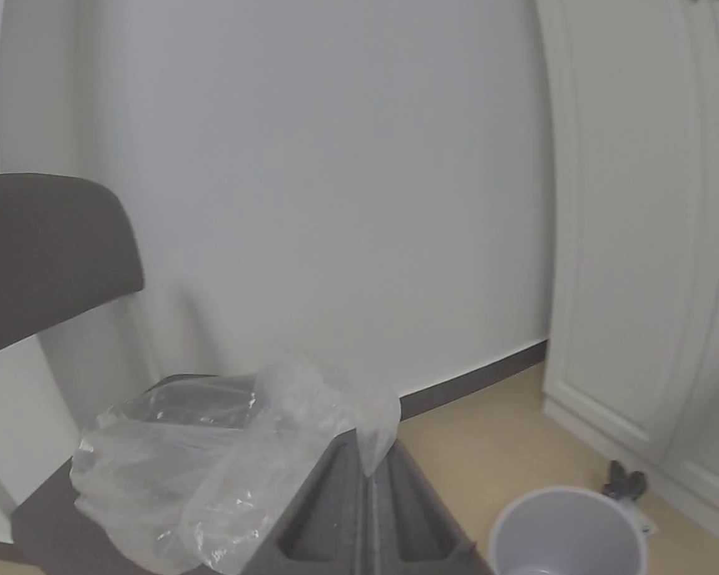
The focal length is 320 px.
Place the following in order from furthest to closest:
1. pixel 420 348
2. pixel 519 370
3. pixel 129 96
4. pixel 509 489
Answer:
pixel 519 370 → pixel 420 348 → pixel 509 489 → pixel 129 96

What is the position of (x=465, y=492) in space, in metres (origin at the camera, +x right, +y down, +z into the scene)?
(0.254, 0.499, 0.686)

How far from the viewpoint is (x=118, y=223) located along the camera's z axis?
0.442m

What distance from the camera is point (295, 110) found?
2.130 feet

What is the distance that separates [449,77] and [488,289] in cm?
61.5

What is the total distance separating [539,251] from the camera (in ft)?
3.201

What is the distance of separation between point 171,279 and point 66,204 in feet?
1.061

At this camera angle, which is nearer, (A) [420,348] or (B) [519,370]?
(A) [420,348]

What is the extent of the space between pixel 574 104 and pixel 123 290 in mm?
949

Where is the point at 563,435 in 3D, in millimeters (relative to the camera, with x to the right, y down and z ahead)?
(576, 426, 779)

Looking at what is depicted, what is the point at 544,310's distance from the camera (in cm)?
105.2

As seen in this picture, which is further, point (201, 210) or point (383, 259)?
point (383, 259)

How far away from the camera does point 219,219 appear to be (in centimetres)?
66.3

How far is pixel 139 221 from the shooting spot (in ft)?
1.990

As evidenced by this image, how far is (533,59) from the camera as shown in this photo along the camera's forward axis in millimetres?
783

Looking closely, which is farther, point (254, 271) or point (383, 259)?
point (383, 259)

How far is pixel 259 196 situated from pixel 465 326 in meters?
0.686

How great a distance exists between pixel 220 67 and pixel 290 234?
0.406m

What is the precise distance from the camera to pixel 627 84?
43.2cm

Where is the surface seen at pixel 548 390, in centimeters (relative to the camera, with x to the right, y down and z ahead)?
(54.7, 30.6, 83.7)

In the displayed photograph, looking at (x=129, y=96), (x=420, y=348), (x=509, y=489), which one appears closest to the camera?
(x=129, y=96)

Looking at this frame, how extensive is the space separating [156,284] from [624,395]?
3.583 ft

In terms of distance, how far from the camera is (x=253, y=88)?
1.997 ft
